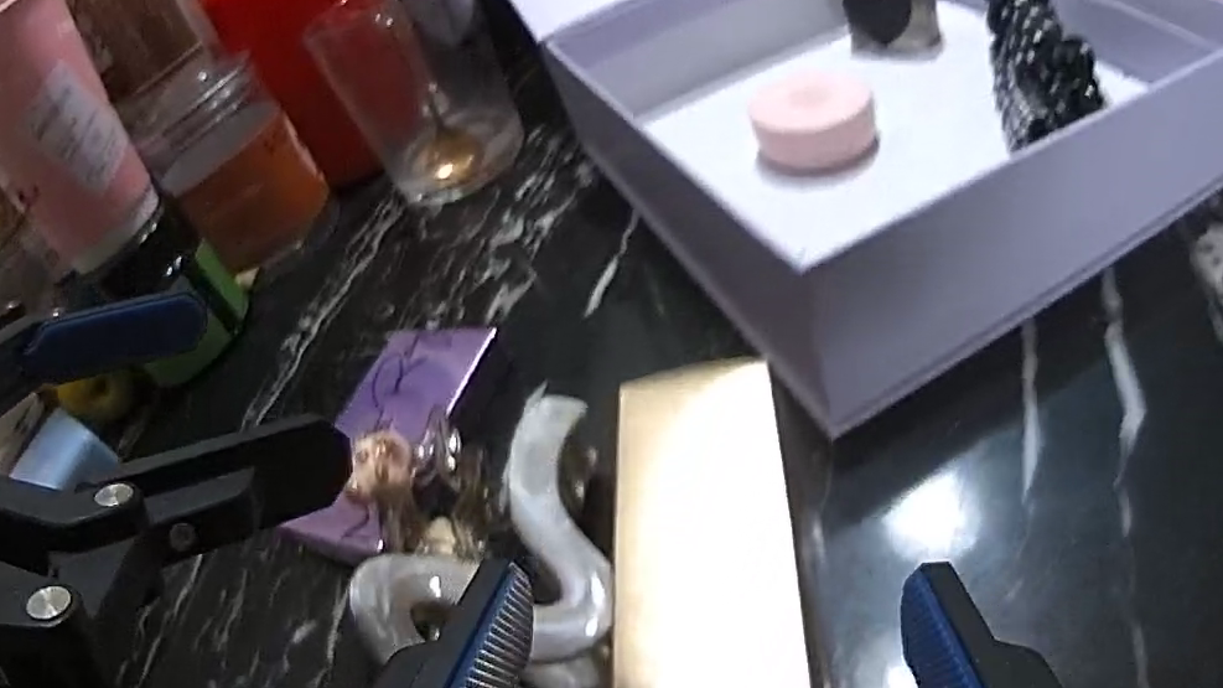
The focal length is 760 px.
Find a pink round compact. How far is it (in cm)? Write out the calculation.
Pixel: (810, 120)
Edges: (757, 140), (873, 103)
Size in the image = √((873 - 757)² + (140 - 103)²) = 122 px
Real size ≈ 4.7 cm
Distance = focal length × real size / size in the image = 760 × 4.7 / 122 = 29.3 cm
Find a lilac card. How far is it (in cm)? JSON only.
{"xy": [419, 378], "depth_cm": 24.7}
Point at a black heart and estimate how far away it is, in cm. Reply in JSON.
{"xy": [880, 14], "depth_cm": 33.3}
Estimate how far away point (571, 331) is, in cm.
26.9
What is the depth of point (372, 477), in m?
0.18
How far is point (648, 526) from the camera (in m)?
0.15
